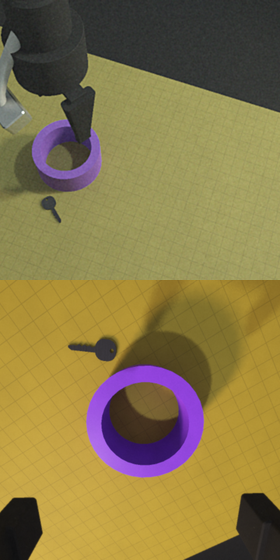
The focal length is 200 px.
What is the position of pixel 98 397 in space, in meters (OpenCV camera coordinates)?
(-0.034, -0.019, 0.166)

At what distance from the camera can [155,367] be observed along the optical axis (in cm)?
15.9

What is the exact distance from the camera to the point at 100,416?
0.560ft

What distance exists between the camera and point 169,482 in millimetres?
246

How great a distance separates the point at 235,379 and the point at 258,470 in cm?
11.6

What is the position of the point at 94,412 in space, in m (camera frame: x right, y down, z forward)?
(-0.038, -0.007, 0.169)

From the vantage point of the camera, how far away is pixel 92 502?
0.254m

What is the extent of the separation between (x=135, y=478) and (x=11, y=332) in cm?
20.1

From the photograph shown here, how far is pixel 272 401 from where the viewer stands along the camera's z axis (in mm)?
216

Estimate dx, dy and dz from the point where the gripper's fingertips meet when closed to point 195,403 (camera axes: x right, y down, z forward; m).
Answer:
(0.047, -0.053, 0.085)

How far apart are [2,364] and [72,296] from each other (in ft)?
0.321

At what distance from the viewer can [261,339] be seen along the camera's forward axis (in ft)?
0.648

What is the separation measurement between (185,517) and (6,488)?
0.750ft

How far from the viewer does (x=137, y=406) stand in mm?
217

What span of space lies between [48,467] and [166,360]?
182mm

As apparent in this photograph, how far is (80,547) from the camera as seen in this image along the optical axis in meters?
0.275

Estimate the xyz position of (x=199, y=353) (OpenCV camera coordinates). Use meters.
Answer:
(0.060, -0.067, 0.202)

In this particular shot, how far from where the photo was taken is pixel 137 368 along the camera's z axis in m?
0.159

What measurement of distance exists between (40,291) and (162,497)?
25.6 centimetres

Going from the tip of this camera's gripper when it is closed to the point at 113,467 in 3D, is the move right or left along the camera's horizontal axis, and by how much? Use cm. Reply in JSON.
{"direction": "left", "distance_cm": 2.5}
